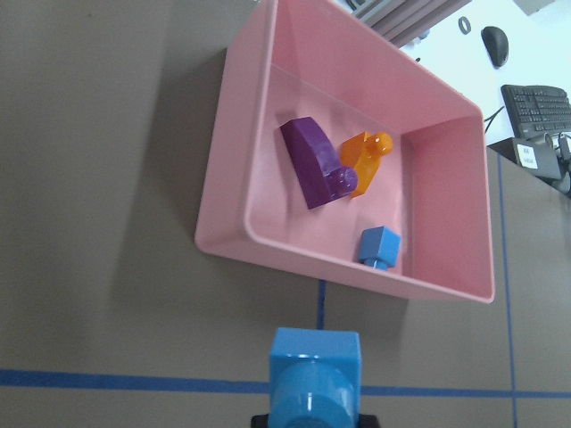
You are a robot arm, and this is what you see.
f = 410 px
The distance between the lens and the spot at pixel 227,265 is 0.377 m.
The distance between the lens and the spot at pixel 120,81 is 0.353 m.
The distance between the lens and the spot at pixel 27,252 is 0.287 m.
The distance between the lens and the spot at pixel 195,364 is 0.342 m.
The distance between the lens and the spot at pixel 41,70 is 0.317 m.
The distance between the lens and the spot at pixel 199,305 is 0.354 m.
